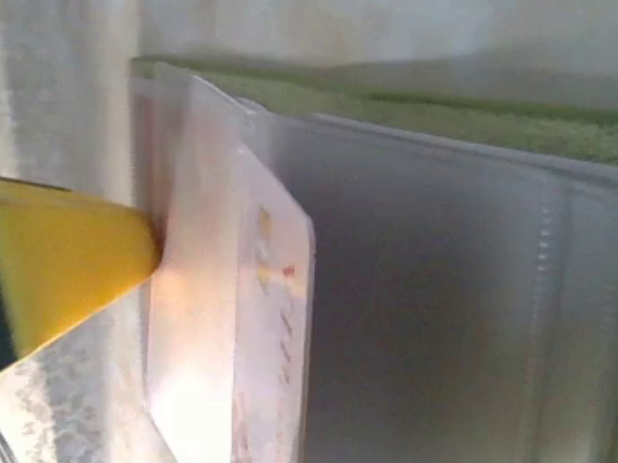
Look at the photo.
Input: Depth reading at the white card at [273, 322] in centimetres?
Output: About 10.6cm.
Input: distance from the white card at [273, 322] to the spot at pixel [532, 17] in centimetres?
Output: About 5.4cm.
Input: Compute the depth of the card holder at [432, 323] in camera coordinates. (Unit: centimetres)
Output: About 10.0cm.
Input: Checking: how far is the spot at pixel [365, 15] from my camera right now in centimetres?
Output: About 11.0cm.
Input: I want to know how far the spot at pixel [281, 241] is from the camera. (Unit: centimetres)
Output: About 10.2cm.
